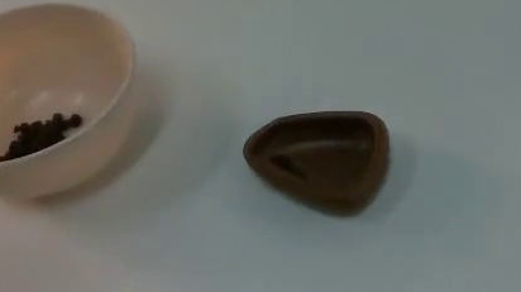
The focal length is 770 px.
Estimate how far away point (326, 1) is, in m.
0.619
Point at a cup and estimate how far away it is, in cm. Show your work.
Pixel: (319, 159)
Edge pixels: (247, 163), (388, 163)
Size in the image = 388 − 247 = 141 px
Real size ≈ 9.1 cm
Distance = focal length × real size ÷ size in the image = 770 × 9.1 ÷ 141 = 49.7 cm
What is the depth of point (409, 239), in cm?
46.2
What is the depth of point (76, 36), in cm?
53.8
